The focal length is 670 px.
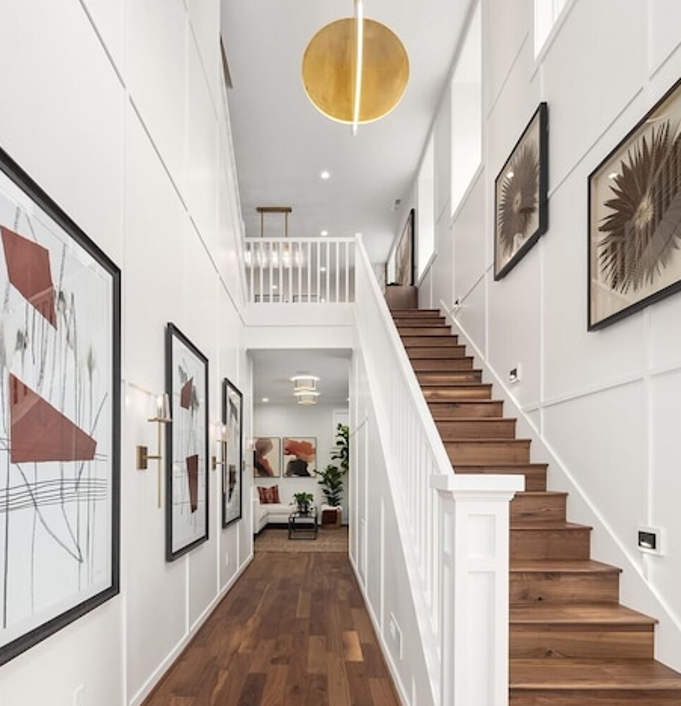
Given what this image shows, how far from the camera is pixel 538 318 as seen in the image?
4.60m

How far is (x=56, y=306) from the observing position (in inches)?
85.0

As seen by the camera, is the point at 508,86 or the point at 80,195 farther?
the point at 508,86

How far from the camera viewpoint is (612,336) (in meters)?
3.49

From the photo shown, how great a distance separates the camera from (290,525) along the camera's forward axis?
11277 mm

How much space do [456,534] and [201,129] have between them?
392 cm

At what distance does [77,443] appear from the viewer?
7.60 ft

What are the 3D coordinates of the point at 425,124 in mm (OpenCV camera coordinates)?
(1129, -3078, 9222)

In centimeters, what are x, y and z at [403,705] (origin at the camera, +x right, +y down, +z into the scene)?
(30, 170, 324)

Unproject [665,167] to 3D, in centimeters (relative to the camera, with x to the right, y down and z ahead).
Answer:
(140, -80, 303)

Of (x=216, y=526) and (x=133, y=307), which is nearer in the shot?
(x=133, y=307)

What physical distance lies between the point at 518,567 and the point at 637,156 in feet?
6.69

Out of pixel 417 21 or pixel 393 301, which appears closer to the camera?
pixel 417 21

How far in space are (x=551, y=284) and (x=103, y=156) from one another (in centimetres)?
289

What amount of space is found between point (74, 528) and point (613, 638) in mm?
2301

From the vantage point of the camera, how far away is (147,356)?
3323 mm

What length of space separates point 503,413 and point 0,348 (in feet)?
13.3

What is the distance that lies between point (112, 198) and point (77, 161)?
370 millimetres

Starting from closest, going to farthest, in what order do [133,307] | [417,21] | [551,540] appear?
[133,307] < [551,540] < [417,21]

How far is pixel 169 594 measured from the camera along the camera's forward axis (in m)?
3.74

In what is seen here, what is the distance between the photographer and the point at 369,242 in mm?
13897

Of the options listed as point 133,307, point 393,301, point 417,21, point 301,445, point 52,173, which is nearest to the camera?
point 52,173

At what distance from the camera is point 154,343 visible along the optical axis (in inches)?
137
